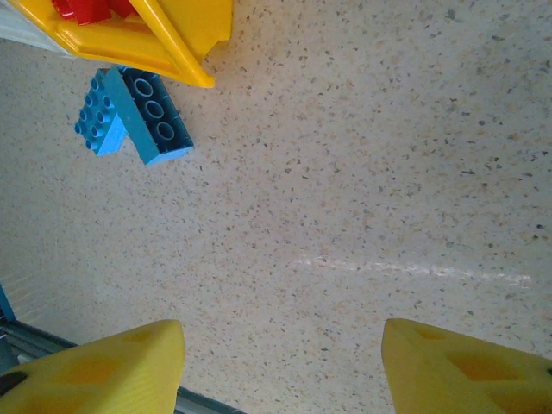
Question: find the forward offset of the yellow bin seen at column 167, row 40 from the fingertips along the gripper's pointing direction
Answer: ~10.0 cm

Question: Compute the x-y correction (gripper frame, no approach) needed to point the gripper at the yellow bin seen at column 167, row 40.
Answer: 5.1 cm to the left and 7.4 cm up

